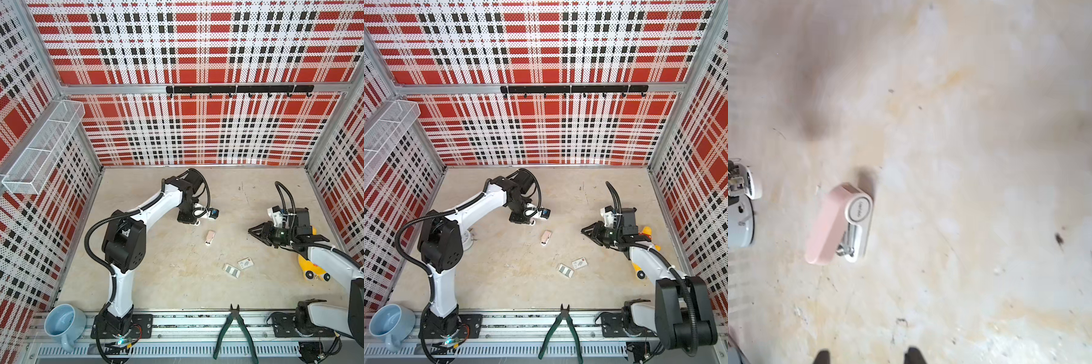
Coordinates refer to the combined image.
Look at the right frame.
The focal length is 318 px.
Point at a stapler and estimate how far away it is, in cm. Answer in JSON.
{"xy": [836, 223], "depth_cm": 25.1}
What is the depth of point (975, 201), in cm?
18.4
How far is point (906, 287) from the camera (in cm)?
23.7
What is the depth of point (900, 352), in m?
0.245
